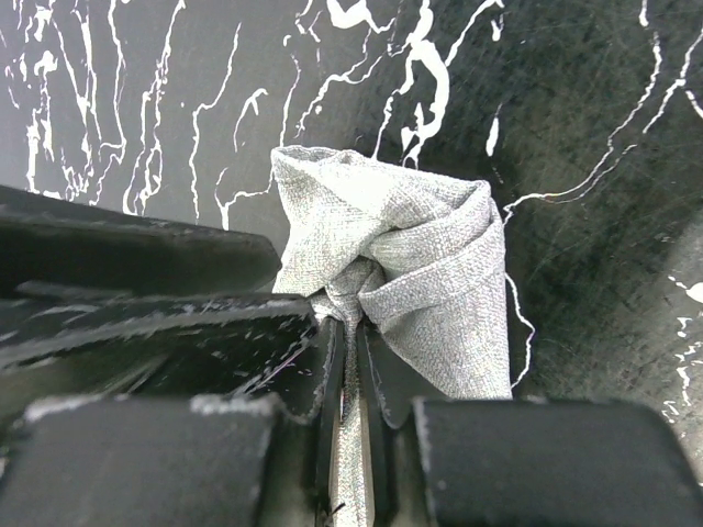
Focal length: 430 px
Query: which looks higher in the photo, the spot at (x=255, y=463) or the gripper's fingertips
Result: the gripper's fingertips
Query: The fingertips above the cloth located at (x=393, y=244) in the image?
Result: no
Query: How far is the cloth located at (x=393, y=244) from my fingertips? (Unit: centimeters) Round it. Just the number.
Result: 5
